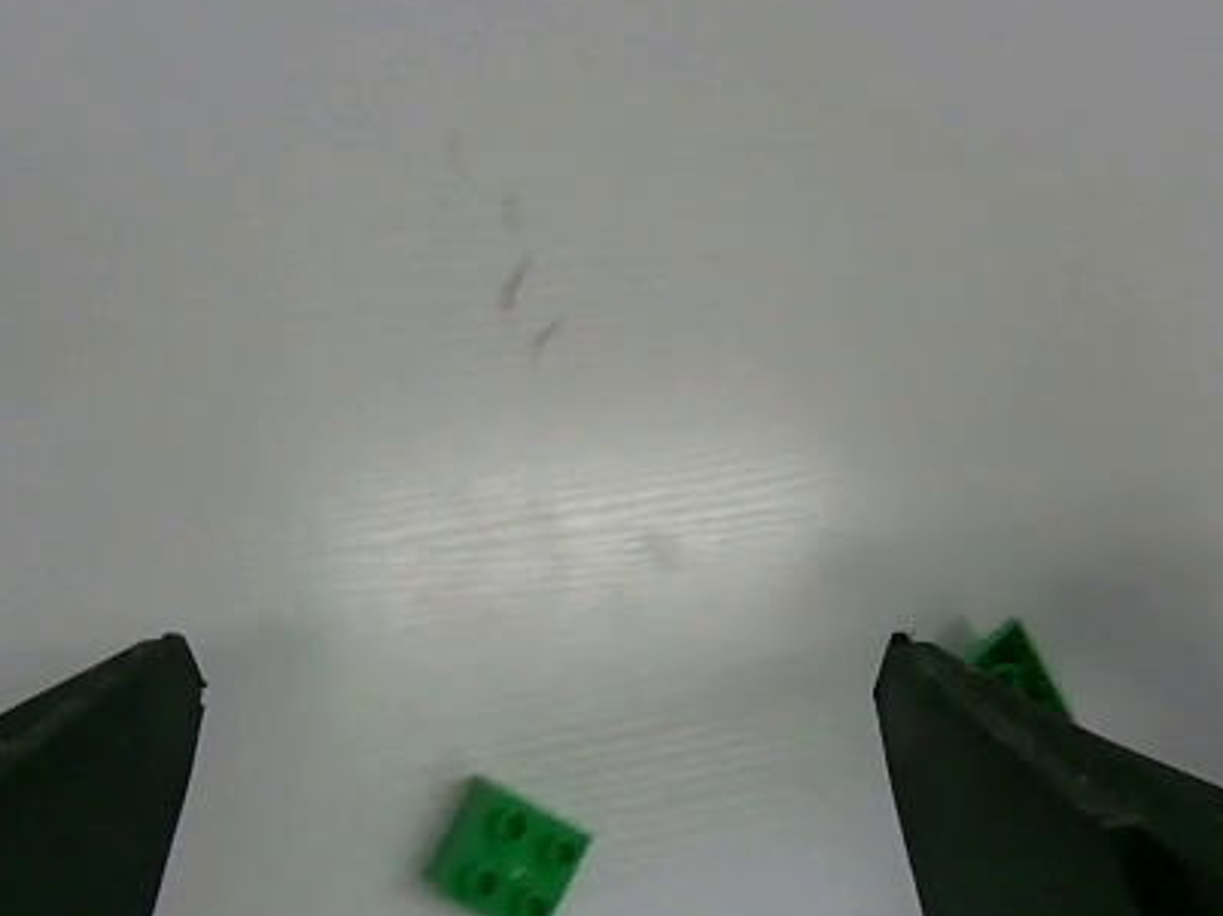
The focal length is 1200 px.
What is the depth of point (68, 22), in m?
0.298
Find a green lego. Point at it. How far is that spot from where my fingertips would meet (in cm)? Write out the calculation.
Where the fingertips would meet: at (532, 667), depth ≈ 14.9 cm
Green lego: at (503, 865), depth ≈ 31.6 cm
Ahead = object depth - fingertip depth = 31.6 - 14.9 = 16.7 cm
Right of the fingertips ≈ -1.5 cm
Down from the fingertips ≈ 7.4 cm
Distance = sqrt(ahead^2 + right^2 + down^2) = sqrt(16.7^2 + (-1.5)^2 + 7.4^2) = 18.3 cm
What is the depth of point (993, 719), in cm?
11.2
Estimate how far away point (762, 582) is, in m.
0.364
